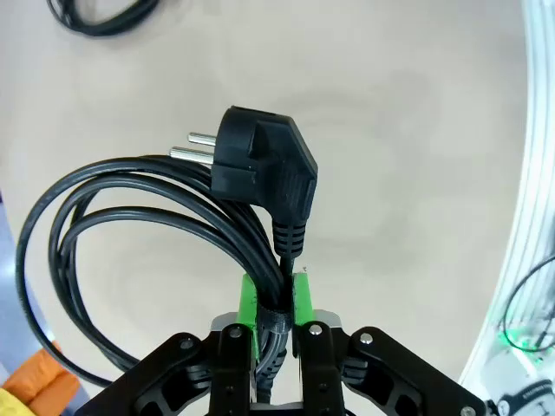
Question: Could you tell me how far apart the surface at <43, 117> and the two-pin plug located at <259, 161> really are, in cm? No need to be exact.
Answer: 29

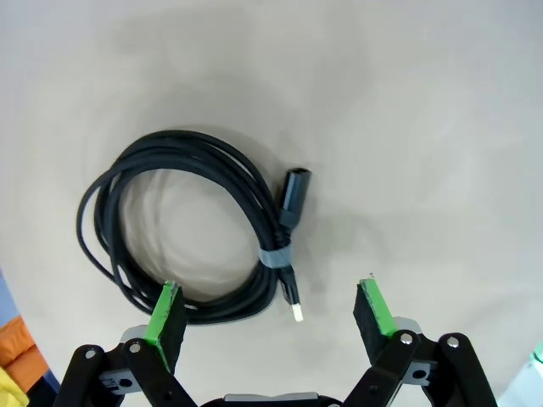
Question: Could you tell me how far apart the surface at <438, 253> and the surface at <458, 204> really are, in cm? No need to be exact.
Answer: 3

